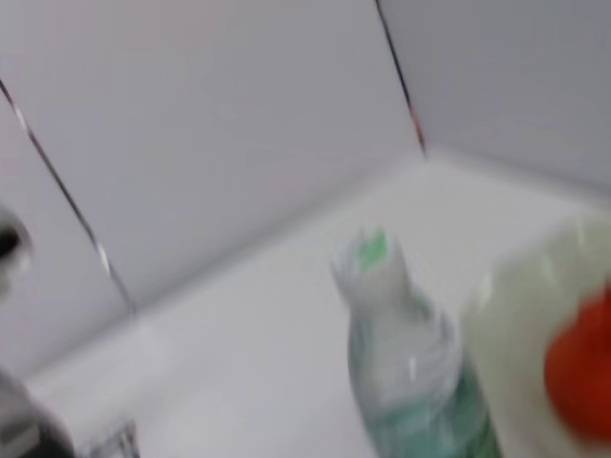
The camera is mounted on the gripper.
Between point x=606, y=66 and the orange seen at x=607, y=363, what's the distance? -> 26.2 centimeters
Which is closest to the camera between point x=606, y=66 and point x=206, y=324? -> Point x=606, y=66
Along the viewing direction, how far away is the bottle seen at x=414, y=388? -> 29.6 centimeters
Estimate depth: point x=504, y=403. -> 38.2 centimeters
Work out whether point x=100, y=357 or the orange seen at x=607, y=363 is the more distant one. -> Point x=100, y=357
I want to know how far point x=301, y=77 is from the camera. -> 76.6 centimeters
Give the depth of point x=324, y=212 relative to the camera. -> 82.9 centimeters
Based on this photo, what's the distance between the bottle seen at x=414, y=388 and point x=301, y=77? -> 53.5 centimeters
